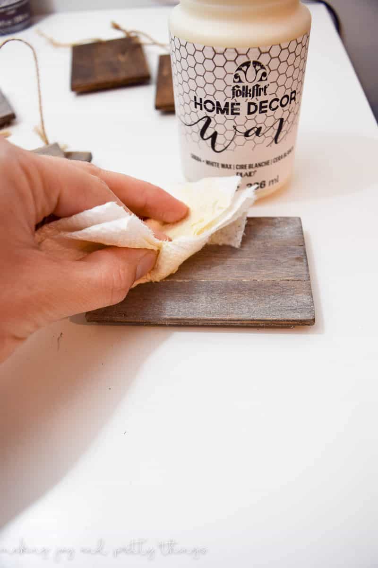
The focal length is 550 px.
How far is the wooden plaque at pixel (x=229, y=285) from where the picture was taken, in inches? Estimated at 9.3 in.
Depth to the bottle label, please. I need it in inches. I'd say 9.3 in.
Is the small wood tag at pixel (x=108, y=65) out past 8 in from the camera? Yep
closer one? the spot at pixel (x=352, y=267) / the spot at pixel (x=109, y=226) The spot at pixel (x=109, y=226) is closer to the camera.
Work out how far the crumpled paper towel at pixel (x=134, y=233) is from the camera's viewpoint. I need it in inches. Somewhere near 8.7 in.
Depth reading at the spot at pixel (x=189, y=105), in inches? That's 9.7 in.
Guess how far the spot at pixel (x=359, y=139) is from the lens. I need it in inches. Looks like 12.4 in.
